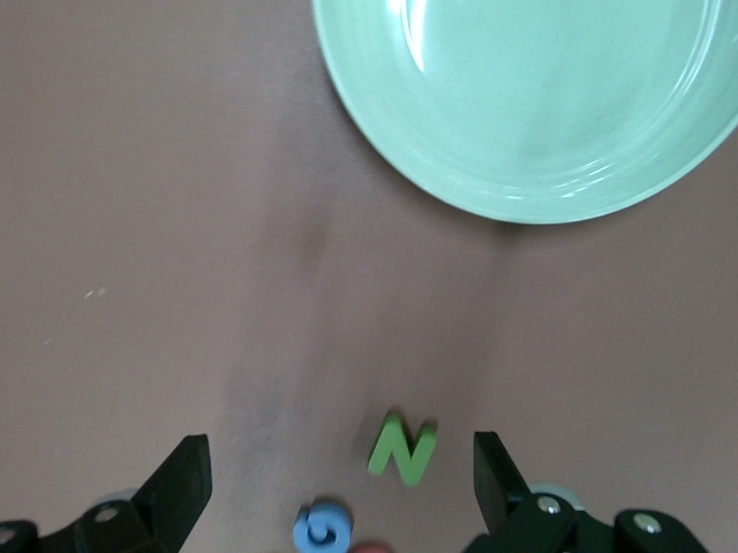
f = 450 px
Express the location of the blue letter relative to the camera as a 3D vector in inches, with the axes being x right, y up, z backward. (-1.0, -5.5, -9.8)
